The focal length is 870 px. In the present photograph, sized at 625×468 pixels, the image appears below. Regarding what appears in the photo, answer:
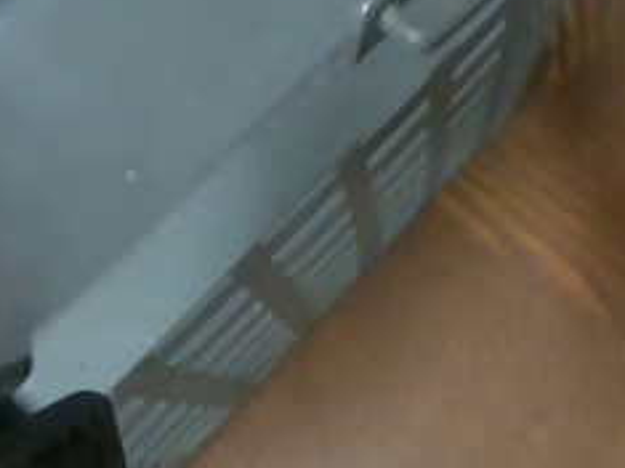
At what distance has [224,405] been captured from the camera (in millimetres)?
361

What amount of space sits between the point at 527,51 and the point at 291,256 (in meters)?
0.131

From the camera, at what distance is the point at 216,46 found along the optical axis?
44.9 cm

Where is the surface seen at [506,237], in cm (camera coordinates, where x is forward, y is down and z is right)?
(42.3, 0.3, 9.6)

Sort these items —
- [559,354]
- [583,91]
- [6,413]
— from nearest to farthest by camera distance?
[6,413]
[559,354]
[583,91]

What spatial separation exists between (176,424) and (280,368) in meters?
0.115

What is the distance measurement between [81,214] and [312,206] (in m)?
0.231

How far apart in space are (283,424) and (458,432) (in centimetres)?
7.9

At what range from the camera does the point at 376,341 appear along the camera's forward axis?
0.420 m

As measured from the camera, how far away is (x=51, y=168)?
1.454ft

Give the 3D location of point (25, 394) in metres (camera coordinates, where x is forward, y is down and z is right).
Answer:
(0.153, 0.024, -0.043)

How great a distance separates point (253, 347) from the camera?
12.45 inches

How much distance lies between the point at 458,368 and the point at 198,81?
0.189 m

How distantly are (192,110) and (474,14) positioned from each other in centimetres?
29.7

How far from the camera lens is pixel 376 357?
0.418m

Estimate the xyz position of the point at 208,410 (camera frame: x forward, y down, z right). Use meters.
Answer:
(0.345, 0.064, -0.035)

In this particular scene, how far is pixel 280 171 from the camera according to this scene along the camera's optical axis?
0.515 feet

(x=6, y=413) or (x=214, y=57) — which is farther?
(x=214, y=57)

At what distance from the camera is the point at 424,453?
1.324 feet

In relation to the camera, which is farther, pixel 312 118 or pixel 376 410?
pixel 376 410

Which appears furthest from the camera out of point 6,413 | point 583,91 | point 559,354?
point 583,91

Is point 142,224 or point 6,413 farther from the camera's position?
point 142,224

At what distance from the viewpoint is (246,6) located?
1.486 feet
